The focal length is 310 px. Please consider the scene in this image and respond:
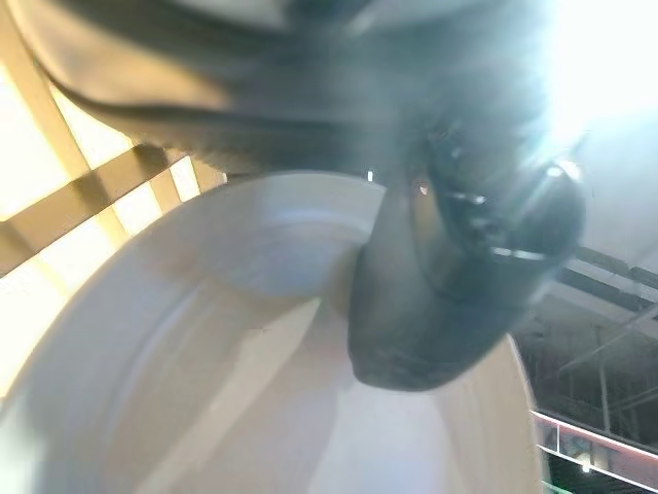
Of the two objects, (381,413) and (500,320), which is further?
(381,413)

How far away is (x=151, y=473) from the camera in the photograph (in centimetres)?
8.6

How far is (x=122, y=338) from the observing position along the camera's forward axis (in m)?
0.078

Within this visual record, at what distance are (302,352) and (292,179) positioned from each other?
0.060 metres

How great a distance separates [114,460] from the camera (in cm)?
7.9

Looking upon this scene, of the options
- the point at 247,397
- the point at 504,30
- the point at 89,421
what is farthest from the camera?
the point at 247,397

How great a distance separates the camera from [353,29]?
0.238 feet

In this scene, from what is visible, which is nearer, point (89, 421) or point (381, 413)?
point (89, 421)

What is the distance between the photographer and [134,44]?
0.244ft

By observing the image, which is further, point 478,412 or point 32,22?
point 478,412

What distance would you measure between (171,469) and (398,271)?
3.38 inches

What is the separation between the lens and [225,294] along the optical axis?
97 millimetres

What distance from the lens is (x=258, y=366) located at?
10.5 centimetres

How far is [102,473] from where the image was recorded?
0.076m

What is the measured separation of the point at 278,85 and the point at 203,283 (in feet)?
0.191

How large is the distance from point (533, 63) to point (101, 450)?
0.136m

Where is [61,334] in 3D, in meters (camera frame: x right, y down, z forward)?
(-0.061, 0.016, 0.067)

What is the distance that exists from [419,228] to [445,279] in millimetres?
11

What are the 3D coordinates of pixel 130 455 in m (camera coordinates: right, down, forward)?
(-0.056, 0.051, 0.082)

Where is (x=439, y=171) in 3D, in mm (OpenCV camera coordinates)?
(19, -17, 60)

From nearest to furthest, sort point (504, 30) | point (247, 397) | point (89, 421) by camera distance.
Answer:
point (504, 30)
point (89, 421)
point (247, 397)

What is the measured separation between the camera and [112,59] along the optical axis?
3.04 inches
